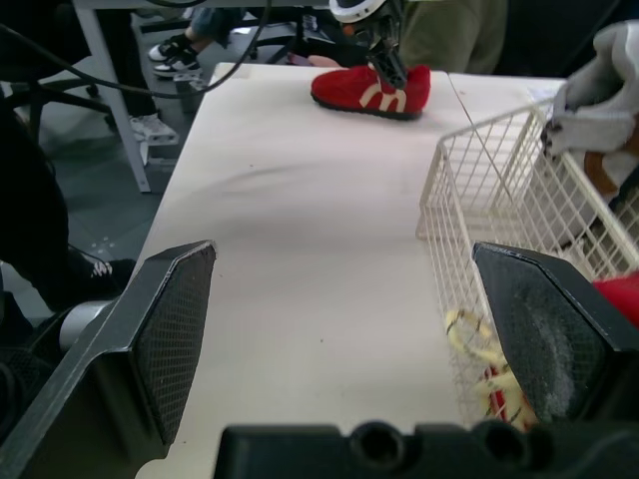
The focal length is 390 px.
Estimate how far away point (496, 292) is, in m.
0.093
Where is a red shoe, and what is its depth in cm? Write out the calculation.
Pixel: (344, 90)
Opposite edges: (312, 92), (428, 92)
Apparent span = 428 - 312 = 116 px
Actual span: about 15.5 cm
Depth = focal length * actual span / apparent span = 390 * 15.5 / 116 = 52.1 cm
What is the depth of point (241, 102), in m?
0.551
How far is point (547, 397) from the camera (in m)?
0.072
